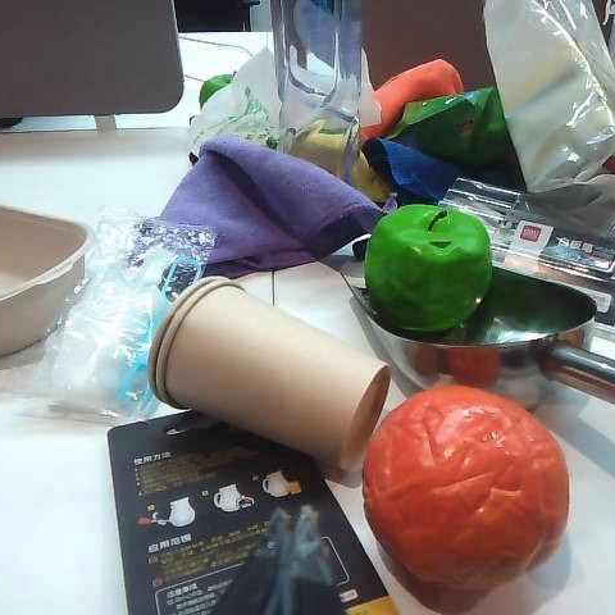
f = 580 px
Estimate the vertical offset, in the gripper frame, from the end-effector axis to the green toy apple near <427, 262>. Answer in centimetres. 5.9 centimetres down
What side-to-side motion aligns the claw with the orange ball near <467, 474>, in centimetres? 4.7 centimetres to the right
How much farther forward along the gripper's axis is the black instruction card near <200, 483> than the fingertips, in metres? ~0.131 metres
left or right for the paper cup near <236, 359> Left
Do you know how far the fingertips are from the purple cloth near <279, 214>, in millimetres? ~373 millimetres
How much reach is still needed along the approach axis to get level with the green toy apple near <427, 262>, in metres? ~0.241 metres
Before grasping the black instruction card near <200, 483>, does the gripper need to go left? Yep
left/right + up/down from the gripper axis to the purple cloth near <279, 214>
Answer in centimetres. 5.0 centimetres to the left, 7.4 centimetres down
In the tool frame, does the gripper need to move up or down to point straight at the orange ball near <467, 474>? Down
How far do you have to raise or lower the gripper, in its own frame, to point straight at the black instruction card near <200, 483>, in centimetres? 12.1 centimetres down
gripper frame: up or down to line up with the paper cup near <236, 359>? Down
